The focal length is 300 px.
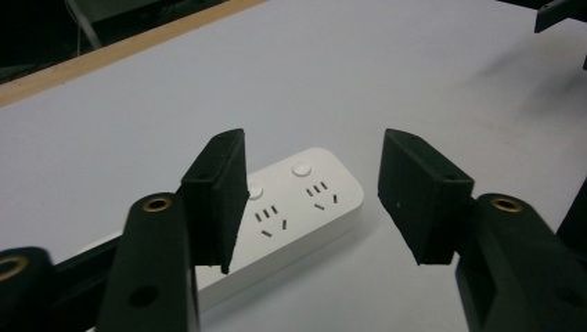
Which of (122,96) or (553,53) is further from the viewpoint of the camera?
(553,53)

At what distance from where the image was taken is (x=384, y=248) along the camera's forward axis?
22.7cm

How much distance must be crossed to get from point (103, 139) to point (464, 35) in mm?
502

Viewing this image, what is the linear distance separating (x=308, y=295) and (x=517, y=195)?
0.197 m

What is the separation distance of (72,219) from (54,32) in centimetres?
173.6

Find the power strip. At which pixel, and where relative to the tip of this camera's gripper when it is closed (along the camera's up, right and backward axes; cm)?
[298,201], offset (-2.4, -0.6, -10.9)

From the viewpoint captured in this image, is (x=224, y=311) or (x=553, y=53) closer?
(x=224, y=311)

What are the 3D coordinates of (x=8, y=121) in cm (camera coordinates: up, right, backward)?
(5.2, -32.8, -34.4)

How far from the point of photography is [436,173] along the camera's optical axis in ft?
0.262

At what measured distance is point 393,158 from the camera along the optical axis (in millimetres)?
101

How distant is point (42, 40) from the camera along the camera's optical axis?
1.472 m

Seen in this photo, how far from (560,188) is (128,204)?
37.5cm

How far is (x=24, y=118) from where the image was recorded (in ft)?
1.136

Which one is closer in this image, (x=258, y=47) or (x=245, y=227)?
(x=245, y=227)

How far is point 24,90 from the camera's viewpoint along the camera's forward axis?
0.408m

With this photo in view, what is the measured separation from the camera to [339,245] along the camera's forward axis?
23.0 centimetres

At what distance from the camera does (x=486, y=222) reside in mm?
69

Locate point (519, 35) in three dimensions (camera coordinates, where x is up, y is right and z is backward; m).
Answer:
(0.192, 0.331, -0.436)
